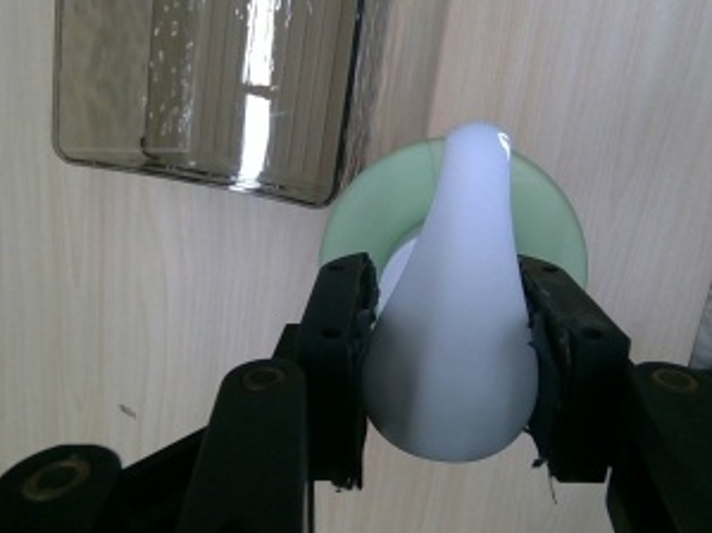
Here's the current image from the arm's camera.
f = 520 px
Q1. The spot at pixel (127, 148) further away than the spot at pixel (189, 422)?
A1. No

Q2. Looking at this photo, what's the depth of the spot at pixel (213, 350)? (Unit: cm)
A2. 38

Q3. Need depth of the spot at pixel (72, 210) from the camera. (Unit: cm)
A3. 38

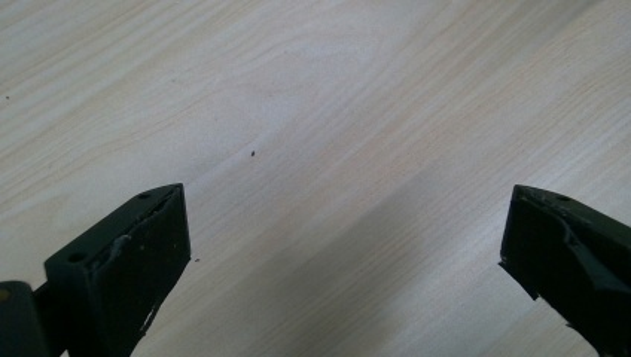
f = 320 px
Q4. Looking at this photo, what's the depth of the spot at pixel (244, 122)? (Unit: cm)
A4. 14

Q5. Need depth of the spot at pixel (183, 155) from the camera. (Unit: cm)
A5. 14

